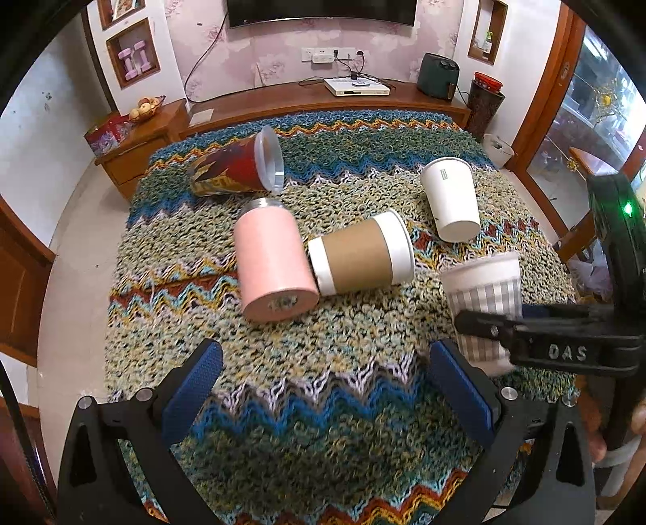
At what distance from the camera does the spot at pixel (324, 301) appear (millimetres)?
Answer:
The camera is 242 millimetres from the spot at pixel (324, 301).
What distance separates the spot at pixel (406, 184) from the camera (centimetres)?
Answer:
That's 32.1 centimetres.
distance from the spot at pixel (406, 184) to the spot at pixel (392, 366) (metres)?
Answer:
Roughly 0.242 metres in a straight line.
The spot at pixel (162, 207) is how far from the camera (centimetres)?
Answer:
It's about 30.8 centimetres away.
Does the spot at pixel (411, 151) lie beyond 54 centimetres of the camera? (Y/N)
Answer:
N
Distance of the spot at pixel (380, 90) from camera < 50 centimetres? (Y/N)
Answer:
N
